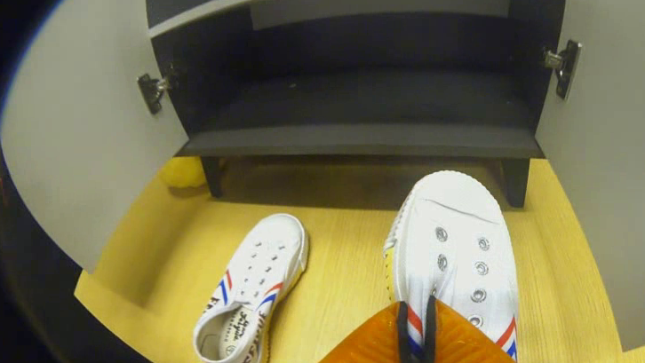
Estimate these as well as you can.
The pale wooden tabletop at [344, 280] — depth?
Maybe 30.7 cm.
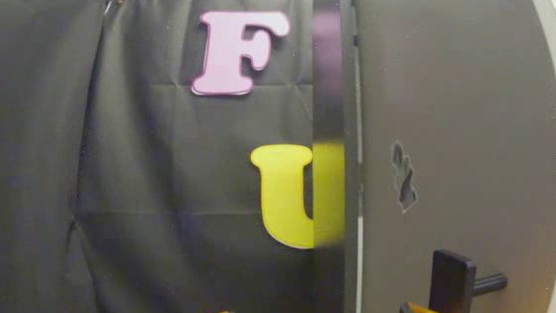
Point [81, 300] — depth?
Maybe 72.3 cm.
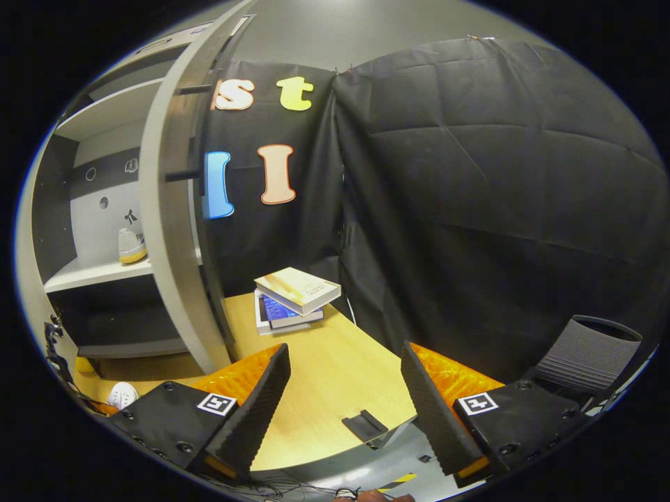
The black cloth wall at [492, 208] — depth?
Maybe 49.5 cm.
